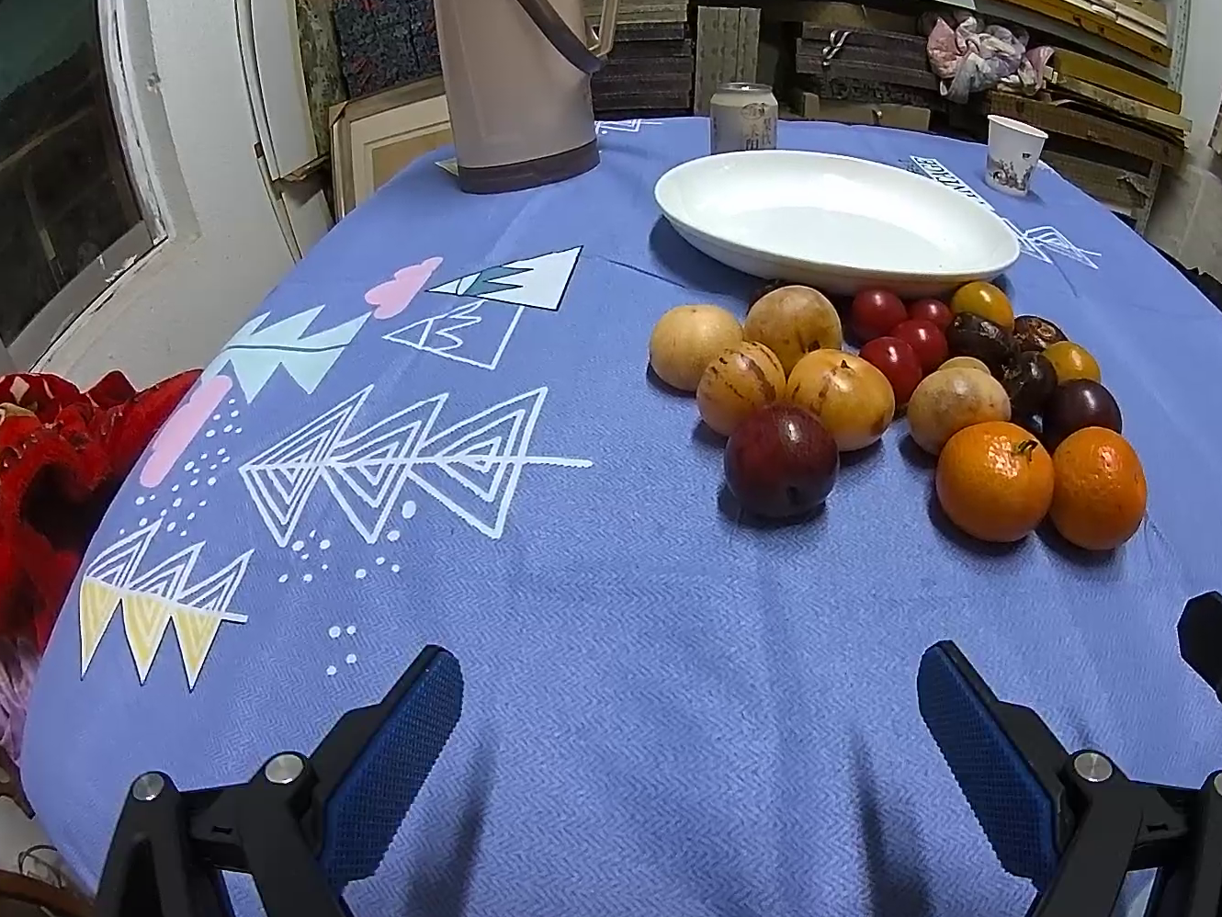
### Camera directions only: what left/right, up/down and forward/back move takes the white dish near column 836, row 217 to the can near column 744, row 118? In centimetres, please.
left 6.4 cm, up 12.9 cm and forward 4.4 cm

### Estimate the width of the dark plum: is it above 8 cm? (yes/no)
no

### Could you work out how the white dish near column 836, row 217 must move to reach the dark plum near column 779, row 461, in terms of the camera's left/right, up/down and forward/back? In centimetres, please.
left 8.3 cm, down 20.1 cm and back 20.9 cm

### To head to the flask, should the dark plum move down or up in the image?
up

